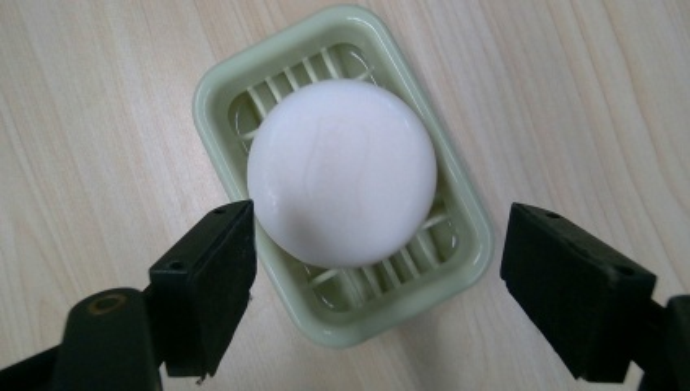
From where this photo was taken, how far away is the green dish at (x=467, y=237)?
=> 0.139 meters or so.
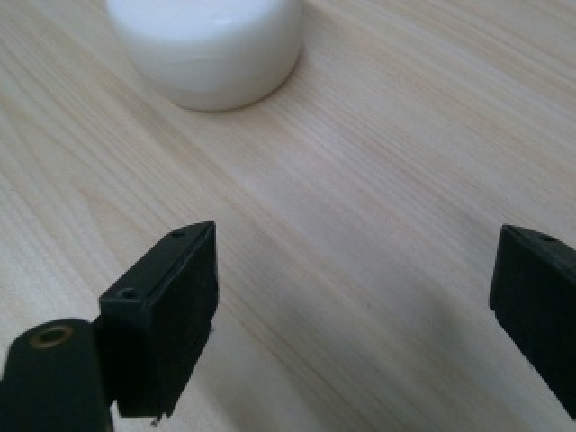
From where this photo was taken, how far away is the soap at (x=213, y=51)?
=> 0.120 meters or so.
